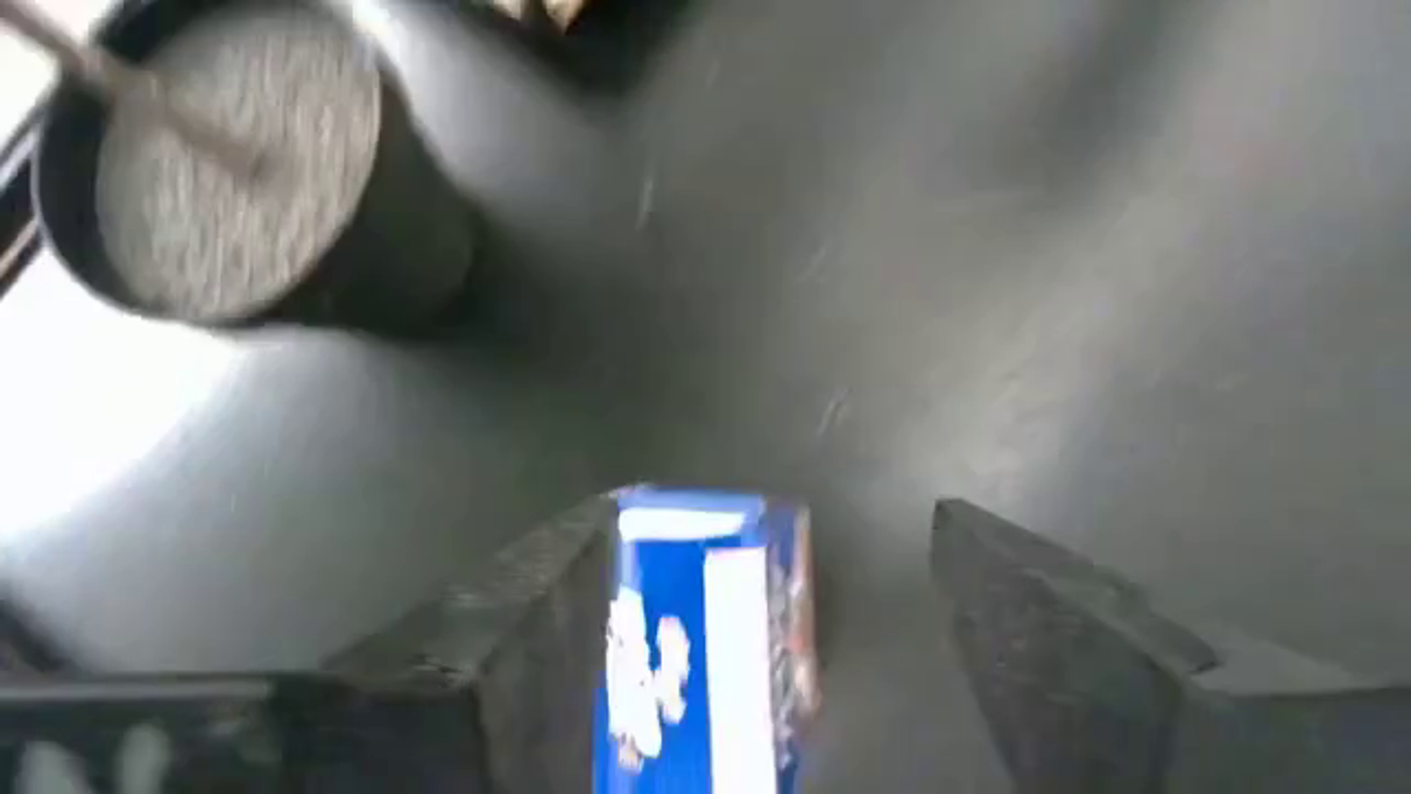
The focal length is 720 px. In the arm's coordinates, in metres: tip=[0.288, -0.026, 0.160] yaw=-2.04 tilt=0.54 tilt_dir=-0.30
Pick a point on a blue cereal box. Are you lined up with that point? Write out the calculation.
Blue cereal box: pixel (704, 640)
Going straight down, the gripper lands at: (786, 532)
Error right in the picture ≈ -0.017 m
Error up in the picture ≈ -0.022 m
Picture right, in the arm's axes = (cos(yaw), sin(yaw)) = (cos(-2.04), sin(-2.04)) = (-0.452, -0.892)
Picture up, in the arm's axes = (-sin(yaw), cos(yaw)) = (0.892, -0.452)
Move = error right * picture right + error up * picture up = -0.017 * (-0.452, -0.892) + (-0.022) * (0.892, -0.452) = (-0.012, 0.025) m
Target = tip + move = (0.288, -0.026) + (-0.012, 0.025) = (0.276, -0.001) m
Length of the move = sqrt((-0.012)^2 + 0.025^2) = 0.028 m
Lined up (within 0.02 m)? 0.028 >= 0.02, so no
